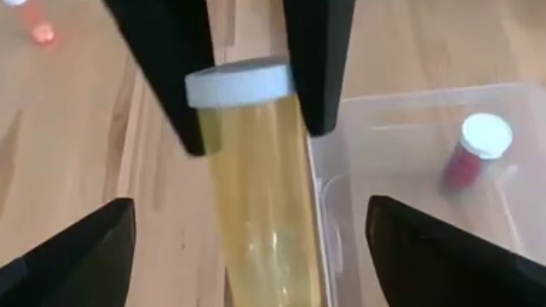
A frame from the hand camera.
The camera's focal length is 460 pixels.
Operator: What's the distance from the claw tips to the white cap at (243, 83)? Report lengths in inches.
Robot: ~1.2 inches
